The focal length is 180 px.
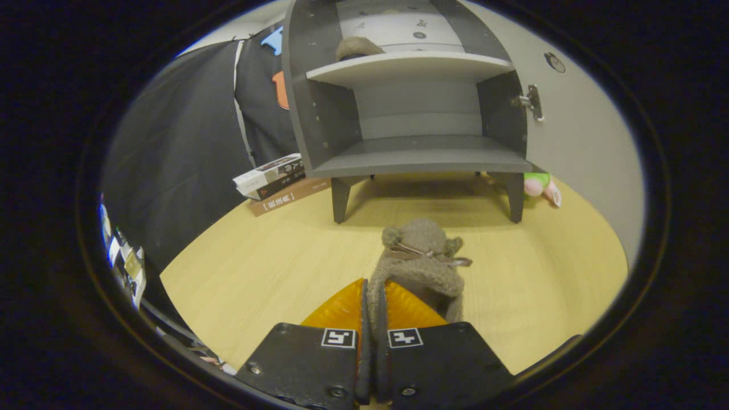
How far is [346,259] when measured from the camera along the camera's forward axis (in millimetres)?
281

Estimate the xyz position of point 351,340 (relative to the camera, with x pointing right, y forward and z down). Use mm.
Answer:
(-8, 60, 68)

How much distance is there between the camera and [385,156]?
0.292 metres

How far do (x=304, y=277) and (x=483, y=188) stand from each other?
0.460 meters

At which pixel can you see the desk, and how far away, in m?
(256, 262), 0.294 m

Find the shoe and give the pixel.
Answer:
(420,262)

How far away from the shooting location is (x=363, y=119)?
475mm

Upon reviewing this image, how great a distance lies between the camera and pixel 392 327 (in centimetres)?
8.0

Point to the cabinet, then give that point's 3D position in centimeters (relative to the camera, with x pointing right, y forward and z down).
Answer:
(416, 154), at (7.5, 28.0, -9.8)

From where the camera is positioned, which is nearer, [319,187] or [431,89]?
[431,89]

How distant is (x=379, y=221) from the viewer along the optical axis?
1.186ft

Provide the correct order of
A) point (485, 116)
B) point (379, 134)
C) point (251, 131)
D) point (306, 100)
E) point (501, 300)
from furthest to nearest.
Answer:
point (251, 131)
point (379, 134)
point (485, 116)
point (306, 100)
point (501, 300)

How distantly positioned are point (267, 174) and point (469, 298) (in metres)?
0.564

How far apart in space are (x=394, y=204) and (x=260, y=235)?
33.0 cm

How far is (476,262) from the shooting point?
221 mm

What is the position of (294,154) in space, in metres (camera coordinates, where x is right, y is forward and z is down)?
(-0.283, 0.626, -0.226)

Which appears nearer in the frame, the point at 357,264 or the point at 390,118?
the point at 357,264

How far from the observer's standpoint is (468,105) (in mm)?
367

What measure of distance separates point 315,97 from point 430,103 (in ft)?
0.999

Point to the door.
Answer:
(576, 136)

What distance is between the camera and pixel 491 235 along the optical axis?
0.261 meters
